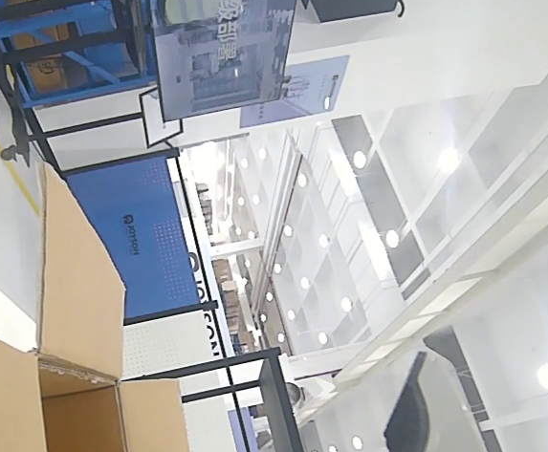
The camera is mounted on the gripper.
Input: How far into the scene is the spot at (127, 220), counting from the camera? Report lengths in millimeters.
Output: ~3207 millimeters
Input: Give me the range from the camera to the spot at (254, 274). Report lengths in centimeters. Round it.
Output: ~746 centimeters
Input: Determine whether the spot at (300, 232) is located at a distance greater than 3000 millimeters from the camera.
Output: yes
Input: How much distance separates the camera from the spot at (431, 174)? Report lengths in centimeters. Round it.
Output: ~581 centimeters
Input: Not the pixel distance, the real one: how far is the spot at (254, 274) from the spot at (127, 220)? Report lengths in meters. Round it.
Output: ~4.39 meters
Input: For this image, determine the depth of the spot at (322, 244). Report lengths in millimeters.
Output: ~6983 millimeters
